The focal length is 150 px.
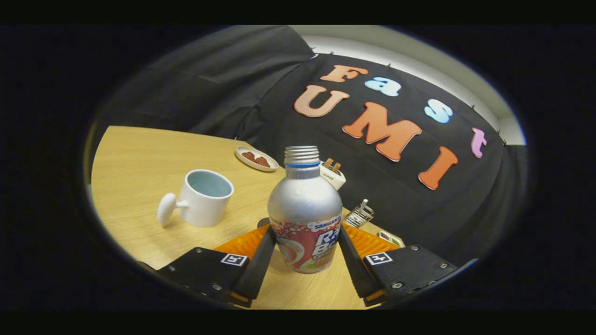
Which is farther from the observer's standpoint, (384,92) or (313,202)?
(384,92)

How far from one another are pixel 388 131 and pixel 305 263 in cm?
81.2

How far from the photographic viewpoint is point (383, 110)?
0.684 metres

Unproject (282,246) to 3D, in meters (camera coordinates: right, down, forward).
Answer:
(-0.018, 0.078, 0.126)

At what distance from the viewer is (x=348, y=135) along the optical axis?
77.1 cm

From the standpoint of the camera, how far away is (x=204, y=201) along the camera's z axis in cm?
19.0

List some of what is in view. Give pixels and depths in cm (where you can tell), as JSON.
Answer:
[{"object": "bench", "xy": [139, 158]}, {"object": "small white box", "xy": [333, 175], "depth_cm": 49.5}, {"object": "bottle", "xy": [305, 209], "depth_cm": 10.3}, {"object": "white cup", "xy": [201, 197], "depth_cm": 18.5}, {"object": "small dish", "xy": [256, 158], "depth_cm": 69.1}]

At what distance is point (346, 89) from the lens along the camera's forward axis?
2.423 ft

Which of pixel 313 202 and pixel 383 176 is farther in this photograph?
pixel 383 176

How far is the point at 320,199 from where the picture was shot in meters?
0.107

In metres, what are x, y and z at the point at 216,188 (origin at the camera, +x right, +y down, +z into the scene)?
(-0.160, 0.032, 0.251)

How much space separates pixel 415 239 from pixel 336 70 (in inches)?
52.72

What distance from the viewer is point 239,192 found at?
0.398 meters

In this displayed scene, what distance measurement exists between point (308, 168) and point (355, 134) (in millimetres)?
744

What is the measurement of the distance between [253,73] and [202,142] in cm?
56.3

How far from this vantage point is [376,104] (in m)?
0.693

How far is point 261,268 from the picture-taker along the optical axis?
0.290 ft

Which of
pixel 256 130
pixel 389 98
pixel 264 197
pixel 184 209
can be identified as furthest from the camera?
pixel 256 130
